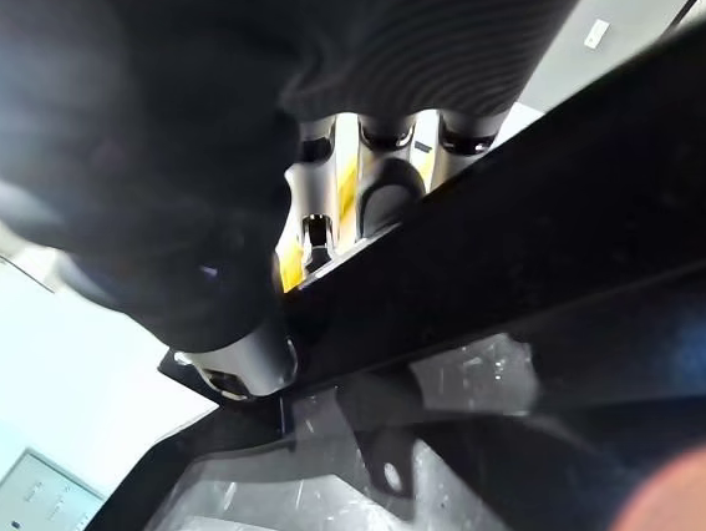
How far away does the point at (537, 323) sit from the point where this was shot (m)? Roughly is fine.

That's 0.08 m.

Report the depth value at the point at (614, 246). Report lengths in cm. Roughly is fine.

I'd say 7 cm.

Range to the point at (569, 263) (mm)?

The depth is 73 mm.

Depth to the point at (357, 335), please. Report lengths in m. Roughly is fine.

0.11 m.

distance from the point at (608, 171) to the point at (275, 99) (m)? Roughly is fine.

That's roughly 0.05 m.

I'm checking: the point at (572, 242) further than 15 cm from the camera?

no

